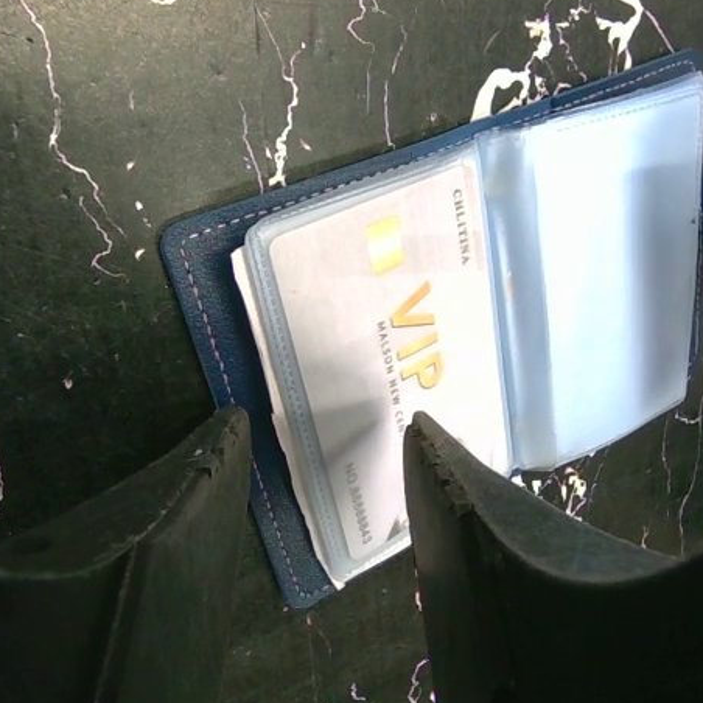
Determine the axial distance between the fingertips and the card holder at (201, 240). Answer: Close to 2.1 centimetres.
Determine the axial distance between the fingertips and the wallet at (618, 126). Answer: Close to 6.3 centimetres.
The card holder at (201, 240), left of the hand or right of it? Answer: The answer is left.
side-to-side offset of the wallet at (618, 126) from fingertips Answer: Roughly 7.2 centimetres to the right for the wallet at (618, 126).
